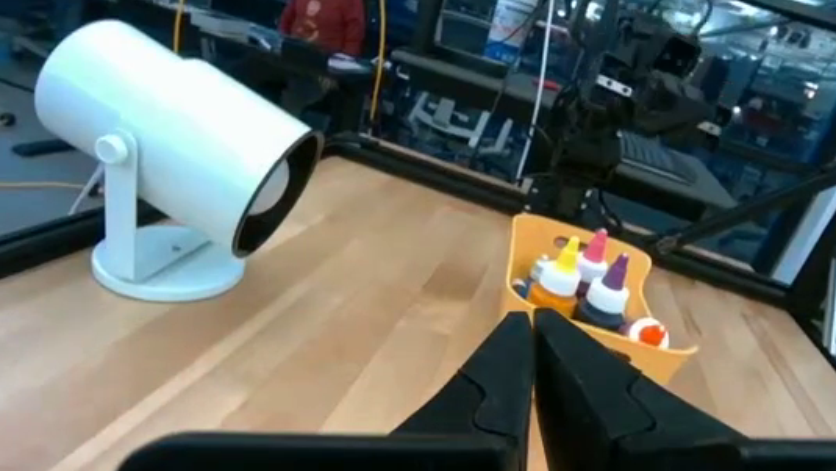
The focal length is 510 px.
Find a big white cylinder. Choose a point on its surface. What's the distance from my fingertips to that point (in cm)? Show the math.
Where the fingertips would meet: at (520, 335), depth: about 11.0 cm
Big white cylinder: at (216, 138), depth: about 31.5 cm
Ahead = object depth - fingertip depth = 31.5 - 11.0 = 20.5 cm
Right of the fingertips: about -17.1 cm
Down from the fingertips: about -8.7 cm
Distance = sqrt(ahead^2 + right^2 + down^2) = sqrt(20.5^2 + (-17.1)^2 + (-8.7)^2) = 28.1 cm
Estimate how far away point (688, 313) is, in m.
0.611
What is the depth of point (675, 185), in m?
1.046
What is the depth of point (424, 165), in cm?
81.2
